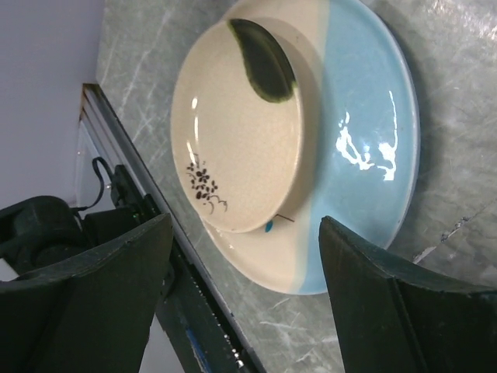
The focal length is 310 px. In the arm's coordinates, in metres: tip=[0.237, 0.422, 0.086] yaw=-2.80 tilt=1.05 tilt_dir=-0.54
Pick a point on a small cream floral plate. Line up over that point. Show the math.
Small cream floral plate: at (241, 132)
Going straight down, the gripper lands at: (322, 204)
Error right in the image: about -0.073 m
Error up in the image: about 0.046 m
Image right, in the arm's axes = (cos(yaw), sin(yaw)) = (cos(-2.80), sin(-2.80)) = (-0.942, -0.335)
Image up, in the arm's axes = (-sin(yaw), cos(yaw)) = (0.335, -0.942)
Move = error right * image right + error up * image up = -0.073 * (-0.942, -0.335) + 0.046 * (0.335, -0.942) = (0.084, -0.019) m
Goal = tip + move = (0.237, 0.422) + (0.084, -0.019) = (0.321, 0.403) m
Length of the move = sqrt(0.084^2 + (-0.019)^2) = 0.086 m
Lined up before moving (within 0.02 m)? 0.086 >= 0.02, so no
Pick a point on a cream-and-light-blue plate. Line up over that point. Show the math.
Cream-and-light-blue plate: at (365, 155)
Going straight down, the gripper lands at: (322, 204)
Error right in the image: about 0.027 m
Error up in the image: about 0.032 m
Image right, in the arm's axes = (cos(yaw), sin(yaw)) = (cos(-2.80), sin(-2.80)) = (-0.942, -0.335)
Image up, in the arm's axes = (-sin(yaw), cos(yaw)) = (0.335, -0.942)
Move = error right * image right + error up * image up = 0.027 * (-0.942, -0.335) + 0.032 * (0.335, -0.942) = (-0.015, -0.039) m
Goal = tip + move = (0.237, 0.422) + (-0.015, -0.039) = (0.222, 0.383) m
Length of the move = sqrt((-0.015)^2 + (-0.039)^2) = 0.042 m
Lined up before moving (within 0.02 m)? 0.042 >= 0.02, so no
